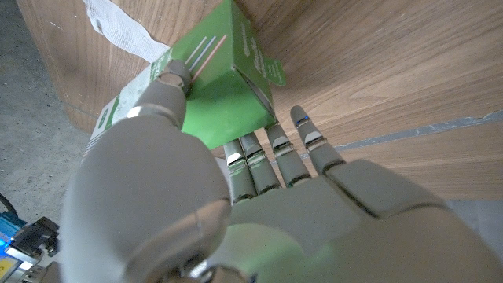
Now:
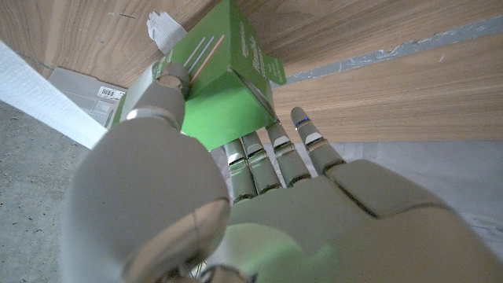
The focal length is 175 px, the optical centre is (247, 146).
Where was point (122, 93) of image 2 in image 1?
hidden
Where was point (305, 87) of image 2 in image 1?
[375, 149]
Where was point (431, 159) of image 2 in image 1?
out of view
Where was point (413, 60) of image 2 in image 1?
out of view
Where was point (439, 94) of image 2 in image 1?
out of view
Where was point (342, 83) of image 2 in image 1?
[420, 145]
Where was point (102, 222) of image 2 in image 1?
on the gripper
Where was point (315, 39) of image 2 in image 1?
[389, 113]
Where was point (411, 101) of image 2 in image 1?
out of view
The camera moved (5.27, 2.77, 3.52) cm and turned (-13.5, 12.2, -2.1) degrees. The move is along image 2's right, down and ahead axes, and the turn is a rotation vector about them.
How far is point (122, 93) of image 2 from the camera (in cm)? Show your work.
Match in image 1: hidden, so can't triangulate
Estimated depth ~ 42.4 cm
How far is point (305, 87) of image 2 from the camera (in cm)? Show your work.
Match in image 1: (375, 149)
Lens distortion: small, but non-square pixels can throw off triangulation
Estimated depth ~ 28.6 cm
